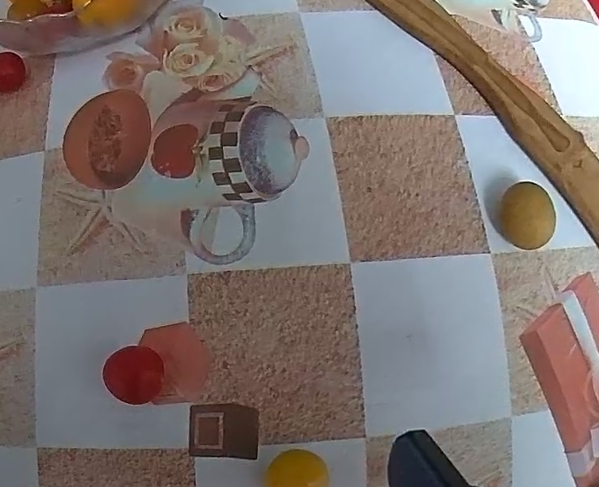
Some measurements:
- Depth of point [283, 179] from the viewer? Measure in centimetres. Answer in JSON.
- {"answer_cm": 20.1}
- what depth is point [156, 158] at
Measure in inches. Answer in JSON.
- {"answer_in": 7.9}
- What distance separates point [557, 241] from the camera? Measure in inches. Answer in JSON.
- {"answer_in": 7.9}
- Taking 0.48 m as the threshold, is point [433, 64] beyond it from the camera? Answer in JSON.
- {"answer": false}
